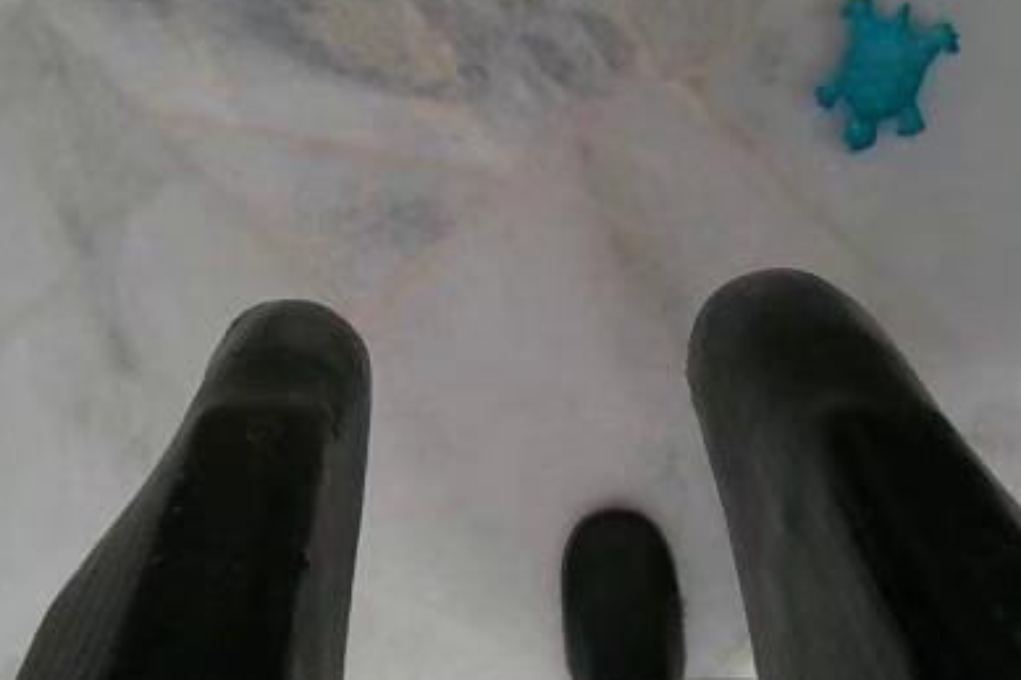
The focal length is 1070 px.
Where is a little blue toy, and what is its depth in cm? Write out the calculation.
Position in the image: (891, 53)
Edge pixels: (863, 149), (908, 6)
Size in the image = √((908 − 863)² + (149 − 6)²) = 150 px
Physical size ≈ 8.9 cm
Distance = focal length × physical size / size in the image = 1070 × 8.9 / 150 = 63.5 cm
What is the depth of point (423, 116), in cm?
66.7
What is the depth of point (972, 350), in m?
0.632
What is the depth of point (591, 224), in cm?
65.3
